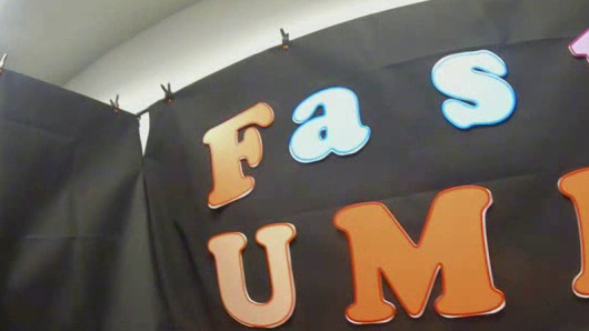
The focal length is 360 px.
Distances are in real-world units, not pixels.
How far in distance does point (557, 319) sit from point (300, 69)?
1.055 m

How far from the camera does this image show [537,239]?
62.4cm

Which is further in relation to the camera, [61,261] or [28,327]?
[61,261]

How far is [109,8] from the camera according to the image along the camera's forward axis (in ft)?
5.698

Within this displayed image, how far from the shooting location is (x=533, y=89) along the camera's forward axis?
0.736m

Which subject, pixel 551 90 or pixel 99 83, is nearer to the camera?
pixel 551 90

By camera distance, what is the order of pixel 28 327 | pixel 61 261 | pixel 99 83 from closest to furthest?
1. pixel 28 327
2. pixel 61 261
3. pixel 99 83

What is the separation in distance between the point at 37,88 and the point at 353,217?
109.5 cm

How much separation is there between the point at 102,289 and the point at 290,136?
77.1 centimetres

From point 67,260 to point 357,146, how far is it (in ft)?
2.936

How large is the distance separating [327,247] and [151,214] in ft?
2.179

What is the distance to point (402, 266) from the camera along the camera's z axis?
75.3 centimetres

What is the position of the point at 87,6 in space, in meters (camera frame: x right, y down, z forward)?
(-1.225, -1.172, 1.645)

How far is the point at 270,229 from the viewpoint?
0.959 metres

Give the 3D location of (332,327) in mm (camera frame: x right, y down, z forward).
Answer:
(91, 449, 788)

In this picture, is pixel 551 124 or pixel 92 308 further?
pixel 92 308

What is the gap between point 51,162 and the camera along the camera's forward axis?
91.6 centimetres

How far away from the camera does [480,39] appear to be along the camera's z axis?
852 millimetres

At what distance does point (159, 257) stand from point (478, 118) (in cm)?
107.8

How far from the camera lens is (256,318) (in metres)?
0.905

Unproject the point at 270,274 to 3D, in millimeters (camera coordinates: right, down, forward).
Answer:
(-67, 333, 919)

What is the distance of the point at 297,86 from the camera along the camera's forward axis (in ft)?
3.578

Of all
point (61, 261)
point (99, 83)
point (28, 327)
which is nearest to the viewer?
point (28, 327)
